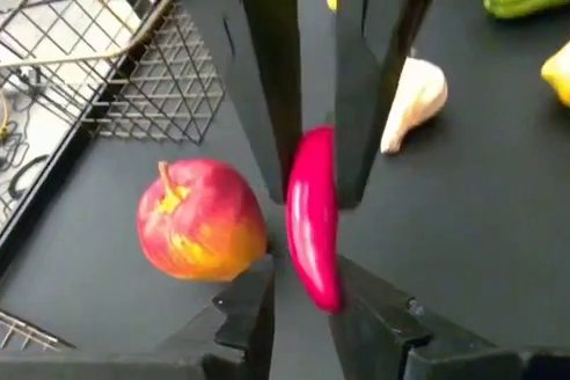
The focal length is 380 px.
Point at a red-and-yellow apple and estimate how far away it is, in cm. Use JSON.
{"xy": [203, 220], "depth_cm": 20.7}
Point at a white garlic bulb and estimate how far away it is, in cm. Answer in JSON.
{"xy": [409, 97], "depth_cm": 25.6}
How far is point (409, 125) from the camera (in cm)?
26.5
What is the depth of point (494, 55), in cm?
28.8
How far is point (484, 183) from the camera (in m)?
0.241
